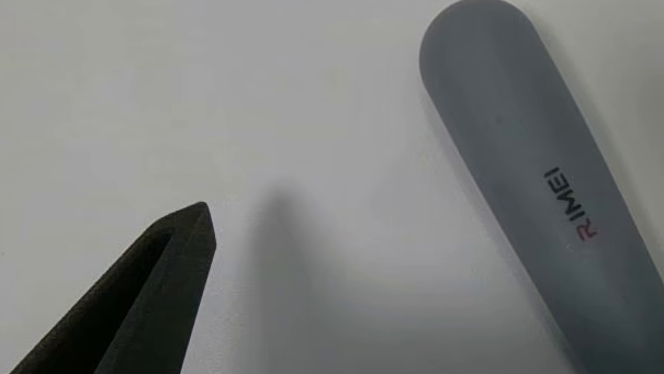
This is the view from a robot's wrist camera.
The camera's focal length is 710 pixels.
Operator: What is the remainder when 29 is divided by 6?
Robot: The remainder is 5.
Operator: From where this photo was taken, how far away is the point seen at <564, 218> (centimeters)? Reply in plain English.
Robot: 15.3 centimetres from the camera.
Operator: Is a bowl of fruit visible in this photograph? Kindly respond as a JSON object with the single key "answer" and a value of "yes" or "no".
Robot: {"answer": "no"}
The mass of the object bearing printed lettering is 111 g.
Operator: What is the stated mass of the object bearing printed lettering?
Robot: 111 g
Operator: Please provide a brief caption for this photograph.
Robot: Grey RIMEI-branded handle on a white surface
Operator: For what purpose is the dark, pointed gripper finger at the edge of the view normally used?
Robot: It is normally used to grasp and hold objects.
